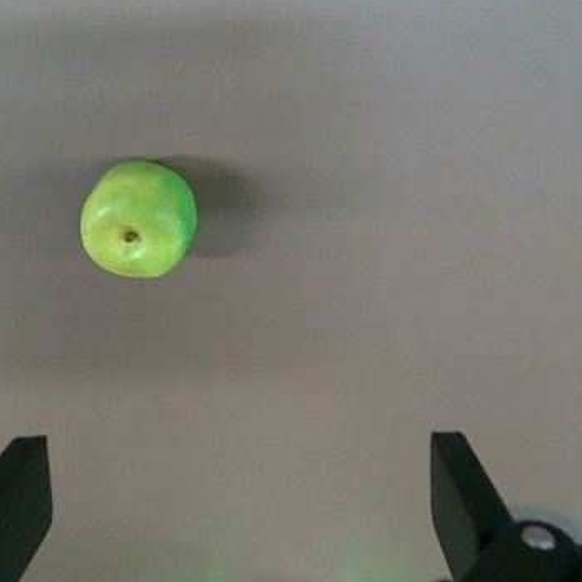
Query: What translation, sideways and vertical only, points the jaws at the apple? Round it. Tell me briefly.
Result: To face the apple head-on, the hand should translate 8cm to the left and 3cm up.
